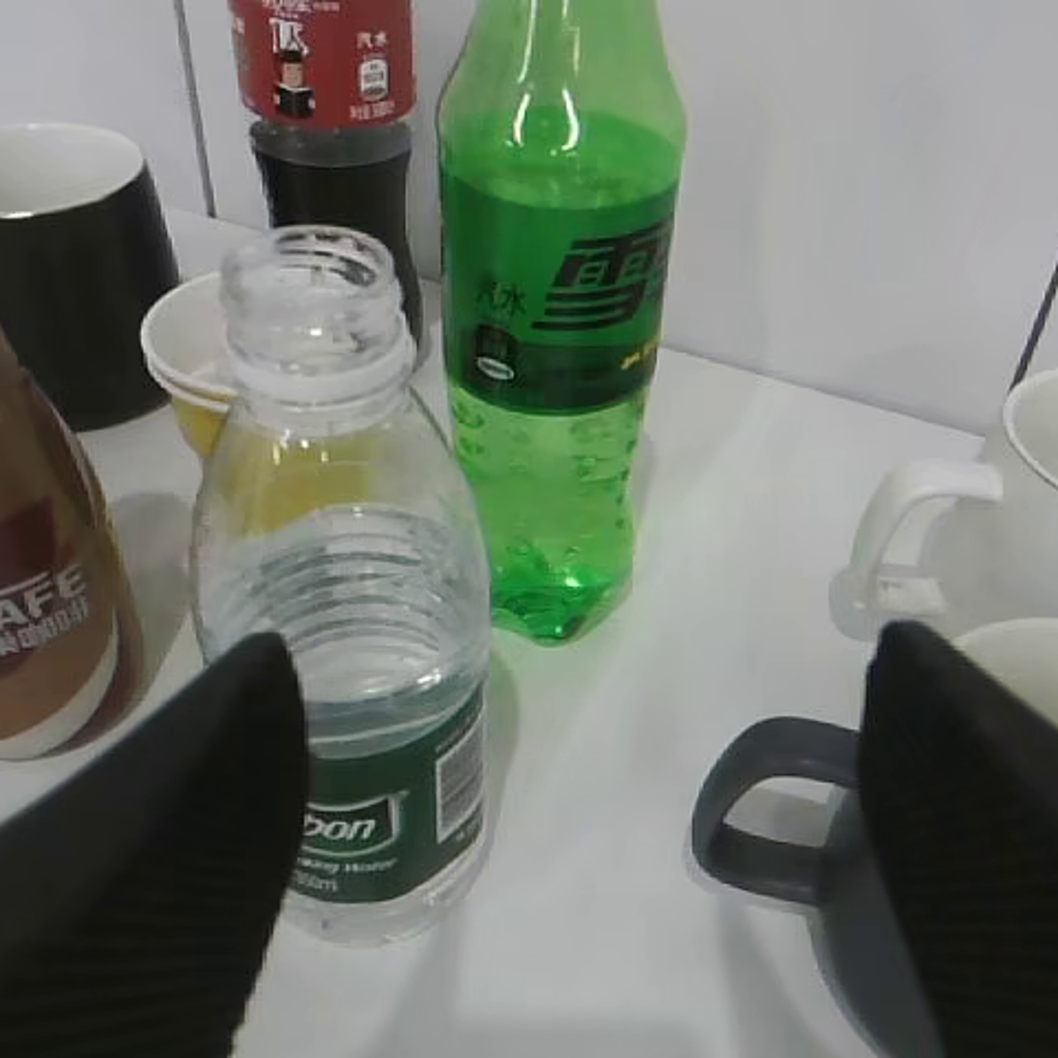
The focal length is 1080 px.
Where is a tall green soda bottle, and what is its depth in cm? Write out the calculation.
Position in the image: (558, 309)
Opposite edges: (444, 322), (660, 322)
Apparent size = 660 - 444 = 216 px
True size: about 5.6 cm
Distance from the camera = focal length * true size / apparent size = 1080 * 5.6 / 216 = 28.0 cm
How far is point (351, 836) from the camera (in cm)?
22.2
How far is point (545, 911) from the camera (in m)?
0.27
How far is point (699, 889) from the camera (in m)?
0.28
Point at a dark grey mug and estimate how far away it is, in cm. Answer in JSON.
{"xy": [854, 935], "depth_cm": 23.9}
